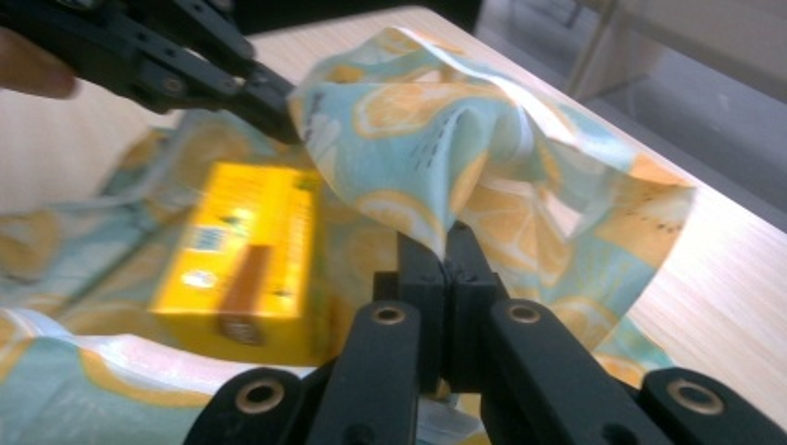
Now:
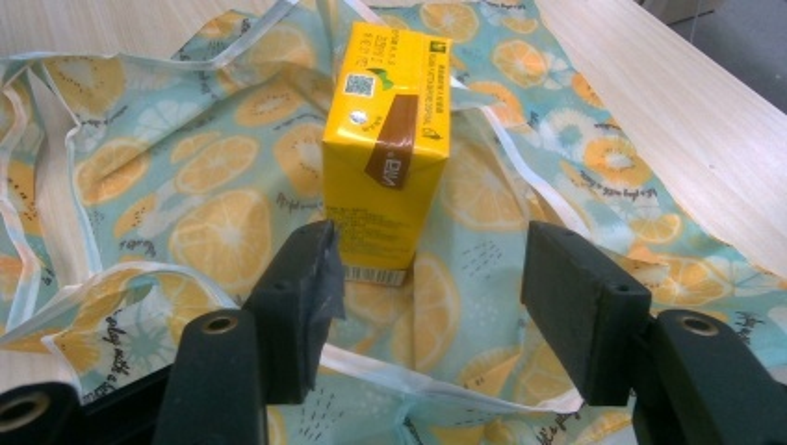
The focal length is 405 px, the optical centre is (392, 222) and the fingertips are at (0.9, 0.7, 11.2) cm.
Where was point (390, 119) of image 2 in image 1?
[236, 278]
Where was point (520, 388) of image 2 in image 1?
out of view
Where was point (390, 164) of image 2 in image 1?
[238, 327]
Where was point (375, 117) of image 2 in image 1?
[220, 276]
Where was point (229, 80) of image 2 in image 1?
[155, 208]
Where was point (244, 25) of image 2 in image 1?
[165, 143]
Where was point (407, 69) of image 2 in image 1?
[266, 213]
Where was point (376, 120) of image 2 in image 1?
[221, 280]
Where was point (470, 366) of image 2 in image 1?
out of view
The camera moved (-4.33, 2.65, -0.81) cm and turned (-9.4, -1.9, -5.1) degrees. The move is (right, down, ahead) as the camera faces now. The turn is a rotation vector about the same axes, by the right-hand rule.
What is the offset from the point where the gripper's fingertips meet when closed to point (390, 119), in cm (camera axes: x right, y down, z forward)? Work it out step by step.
Same point in image 1: (236, 278)
Lens distortion: small
Corrected for the turn = (236, 278) rotated by (9.4, 1.9, 5.1) degrees = (251, 198)
Parallax in x = 251 - 390 = -139 px
Pixels from centre = 251 - 392 = -141 px
Depth = (focal length · move right - pixels from centre · move ahead) / parallax = (405 · (-4.33) - (-141) · (-0.81)) / (-139) = (-1753.65 - 114.21) / (-139) = -1867.86 / (-139) = 13.4 cm
Right of the camera = (x - centre x) · depth / focal length = (390 - 392) · 13.4 / 405 = -0.1 cm
Down from the camera = (y - centre y) · depth / focal length = (119 - 222) · 13.4 / 405 = -3.4 cm
Offset = (right, down, depth) - fingertips = (-0.1, -3.4, 13.4) - (0.9, 0.7, 11.2) = (-1.0, -4.1, 2.2) cm
Would closing now pinch that exact spot? no
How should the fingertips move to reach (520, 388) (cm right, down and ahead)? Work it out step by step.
Same point in image 1: out of view, so can't triangulate
Depth by eye ≈ 16.0 cm
Right of the camera = (x - centre x) · depth / focal length = (520 - 392) · 16.0 / 405 = 5.1 cm
Down from the camera = (y - centre y) · depth / focal length = (388 - 222) · 16.0 / 405 = 6.6 cm
Offset = (right, down, depth) - fingertips = (5.1, 6.6, 16.0) - (0.9, 0.7, 11.2) = (4.2, 5.9, 4.8) cm
Would closing now pinch that exact spot? no
